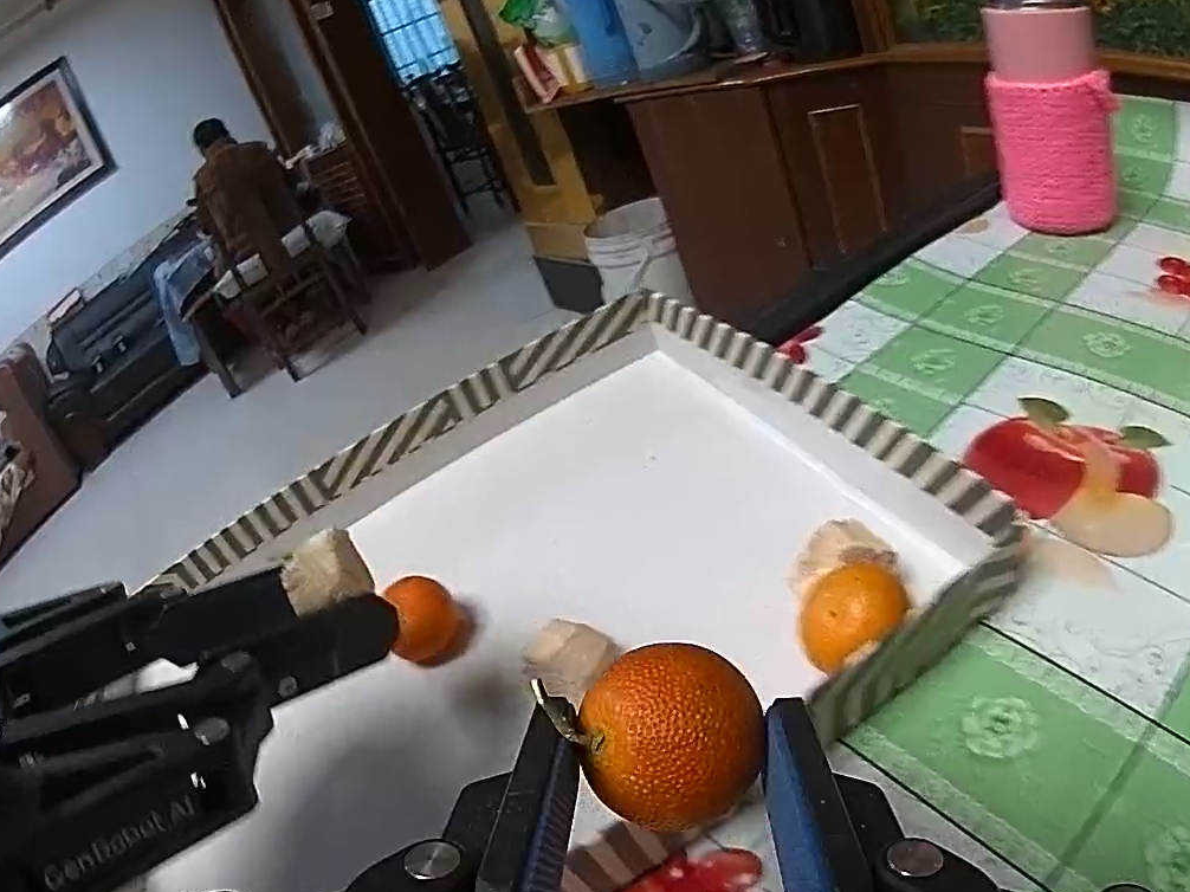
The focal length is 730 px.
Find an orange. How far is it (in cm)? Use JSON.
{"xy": [673, 723], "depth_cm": 10.9}
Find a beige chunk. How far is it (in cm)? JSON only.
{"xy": [325, 574], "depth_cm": 17.4}
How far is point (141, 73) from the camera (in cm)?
308.9
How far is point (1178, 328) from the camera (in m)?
0.28
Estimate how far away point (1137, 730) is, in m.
0.17
